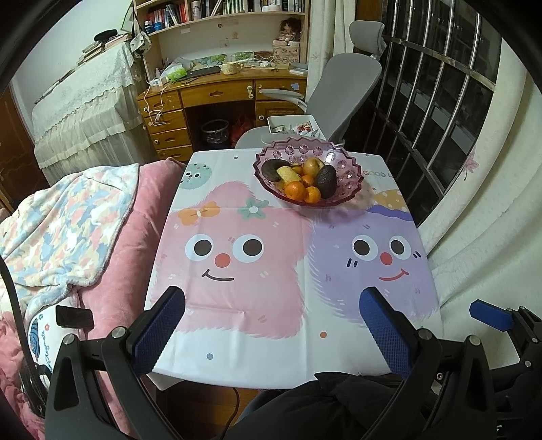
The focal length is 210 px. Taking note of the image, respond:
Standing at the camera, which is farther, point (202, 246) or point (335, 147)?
point (335, 147)

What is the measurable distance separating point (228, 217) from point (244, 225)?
48 millimetres

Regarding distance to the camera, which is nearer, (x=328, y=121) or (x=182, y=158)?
(x=328, y=121)

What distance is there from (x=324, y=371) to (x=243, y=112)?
5.826ft

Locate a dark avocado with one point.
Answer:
(327, 181)

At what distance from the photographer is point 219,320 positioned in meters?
0.36

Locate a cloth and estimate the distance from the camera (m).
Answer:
(257, 271), 0.414 m

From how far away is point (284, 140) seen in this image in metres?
0.56

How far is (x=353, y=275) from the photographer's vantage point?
403 millimetres

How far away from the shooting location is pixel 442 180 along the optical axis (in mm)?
467

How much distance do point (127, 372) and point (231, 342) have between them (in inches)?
12.89

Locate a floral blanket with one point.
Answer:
(67, 217)

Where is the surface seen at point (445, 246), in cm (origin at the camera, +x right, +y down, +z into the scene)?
(42.8, 4.0, 37.3)

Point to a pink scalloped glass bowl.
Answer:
(346, 158)

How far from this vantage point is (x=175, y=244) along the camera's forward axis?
1.481 feet

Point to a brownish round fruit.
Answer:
(313, 167)

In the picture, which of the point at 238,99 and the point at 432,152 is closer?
the point at 432,152

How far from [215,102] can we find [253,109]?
416mm

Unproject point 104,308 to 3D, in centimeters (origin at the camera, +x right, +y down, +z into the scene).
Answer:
(-51.9, 24.7, 46.7)

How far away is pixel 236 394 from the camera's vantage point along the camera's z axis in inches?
30.03

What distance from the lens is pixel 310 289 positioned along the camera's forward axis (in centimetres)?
39.0

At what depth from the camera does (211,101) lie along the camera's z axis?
112.8 cm

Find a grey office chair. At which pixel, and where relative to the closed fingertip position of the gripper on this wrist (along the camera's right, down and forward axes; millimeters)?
(341, 91), offset (288, -589, 536)
